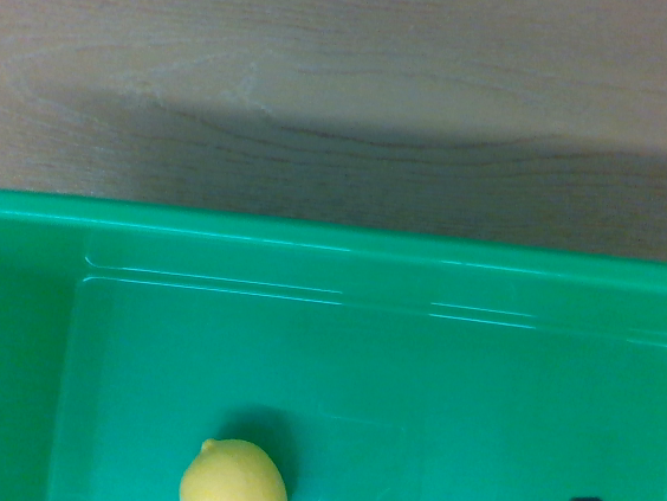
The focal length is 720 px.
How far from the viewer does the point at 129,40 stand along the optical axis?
429 mm

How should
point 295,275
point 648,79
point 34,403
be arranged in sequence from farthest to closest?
point 648,79 > point 34,403 > point 295,275

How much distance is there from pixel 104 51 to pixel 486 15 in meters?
0.224

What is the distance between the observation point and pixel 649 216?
412 millimetres

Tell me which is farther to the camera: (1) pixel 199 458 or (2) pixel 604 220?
(2) pixel 604 220

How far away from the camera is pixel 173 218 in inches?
11.54

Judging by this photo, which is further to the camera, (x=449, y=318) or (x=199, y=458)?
(x=449, y=318)

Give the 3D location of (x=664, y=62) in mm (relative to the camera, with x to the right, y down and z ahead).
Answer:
(187, -106, 415)

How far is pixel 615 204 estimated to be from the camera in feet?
1.354

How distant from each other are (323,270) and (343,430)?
0.114 m

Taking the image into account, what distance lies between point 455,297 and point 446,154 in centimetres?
9.3

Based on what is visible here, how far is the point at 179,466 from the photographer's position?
1.343ft

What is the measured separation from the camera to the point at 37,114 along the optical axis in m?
0.429

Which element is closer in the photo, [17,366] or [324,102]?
[17,366]

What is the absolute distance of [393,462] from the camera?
0.405 metres

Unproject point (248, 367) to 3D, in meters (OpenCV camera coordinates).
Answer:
(-0.048, 0.067, 0.410)

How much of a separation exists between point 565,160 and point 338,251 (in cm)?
18.7

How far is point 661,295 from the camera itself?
0.934 feet

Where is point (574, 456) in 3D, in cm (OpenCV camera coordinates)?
(13.2, 11.3, 40.1)

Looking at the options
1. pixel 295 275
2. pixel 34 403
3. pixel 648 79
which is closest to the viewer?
pixel 295 275

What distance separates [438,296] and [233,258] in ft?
0.357

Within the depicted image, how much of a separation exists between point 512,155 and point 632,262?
146 millimetres

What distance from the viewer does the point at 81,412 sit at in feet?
1.352
